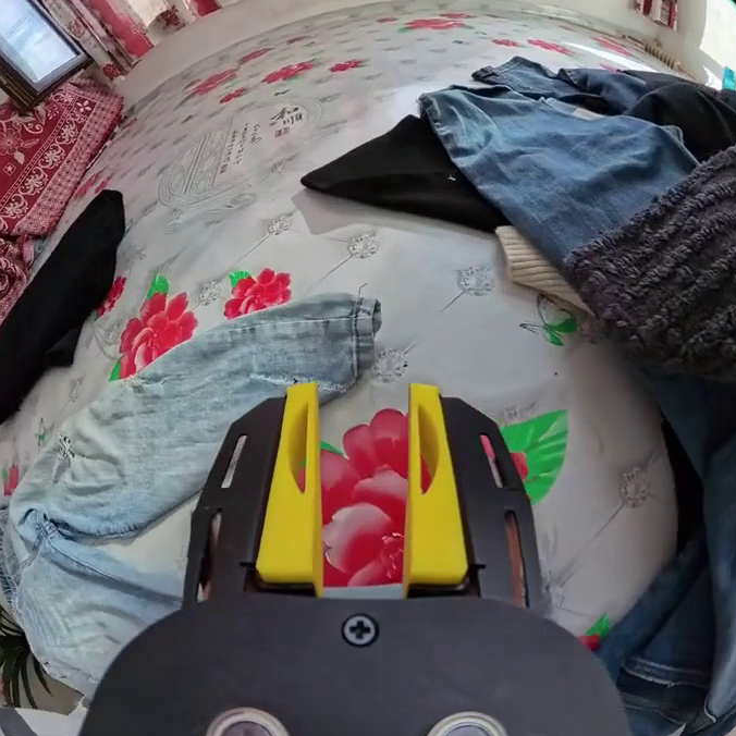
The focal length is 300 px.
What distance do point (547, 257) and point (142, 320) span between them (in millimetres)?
581

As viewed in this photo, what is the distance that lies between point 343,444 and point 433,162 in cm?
40.0

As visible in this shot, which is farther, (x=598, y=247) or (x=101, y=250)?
(x=101, y=250)

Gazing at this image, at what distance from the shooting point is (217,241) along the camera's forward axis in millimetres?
442

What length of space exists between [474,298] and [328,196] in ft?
0.883

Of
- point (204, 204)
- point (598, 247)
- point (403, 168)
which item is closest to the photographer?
point (598, 247)

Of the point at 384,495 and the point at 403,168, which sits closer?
the point at 384,495

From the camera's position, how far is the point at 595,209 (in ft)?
0.790

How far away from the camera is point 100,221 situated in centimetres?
47.9

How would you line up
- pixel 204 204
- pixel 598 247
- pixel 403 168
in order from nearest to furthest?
pixel 598 247 → pixel 403 168 → pixel 204 204

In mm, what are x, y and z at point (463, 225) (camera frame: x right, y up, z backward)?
(120, 179, -356)

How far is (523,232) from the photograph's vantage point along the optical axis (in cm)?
30.0

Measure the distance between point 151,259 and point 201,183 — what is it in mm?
199

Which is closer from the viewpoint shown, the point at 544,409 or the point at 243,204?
the point at 544,409

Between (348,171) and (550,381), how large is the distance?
38.6cm

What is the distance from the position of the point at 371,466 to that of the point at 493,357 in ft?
0.534

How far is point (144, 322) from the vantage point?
1.388 feet

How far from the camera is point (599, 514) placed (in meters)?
0.222

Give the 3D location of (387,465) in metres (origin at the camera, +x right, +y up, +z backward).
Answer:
(0.019, -0.093, -0.283)

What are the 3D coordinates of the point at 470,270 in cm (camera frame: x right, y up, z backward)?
(11.8, 11.2, -33.3)

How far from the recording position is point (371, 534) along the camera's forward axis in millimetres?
264

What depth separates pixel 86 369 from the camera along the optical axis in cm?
43.1

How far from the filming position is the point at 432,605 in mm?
45
